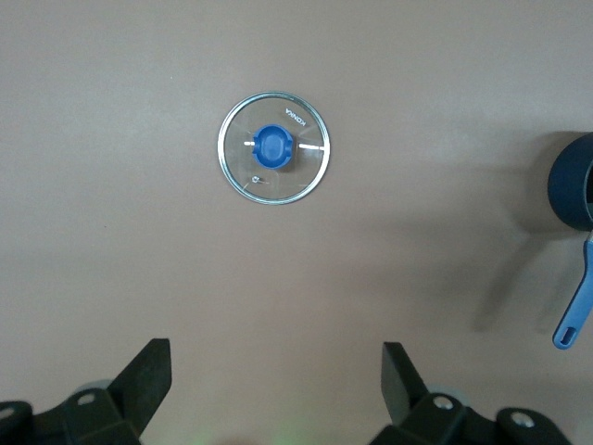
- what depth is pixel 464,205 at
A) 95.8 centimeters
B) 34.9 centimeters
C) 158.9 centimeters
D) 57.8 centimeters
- D
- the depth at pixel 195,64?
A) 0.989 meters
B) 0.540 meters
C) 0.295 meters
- B
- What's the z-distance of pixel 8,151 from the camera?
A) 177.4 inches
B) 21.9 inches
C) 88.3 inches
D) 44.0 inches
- B
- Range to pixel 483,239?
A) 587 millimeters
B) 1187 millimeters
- A
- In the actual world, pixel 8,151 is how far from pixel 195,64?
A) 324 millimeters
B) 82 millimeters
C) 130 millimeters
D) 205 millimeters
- A
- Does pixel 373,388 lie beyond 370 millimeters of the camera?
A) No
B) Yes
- B
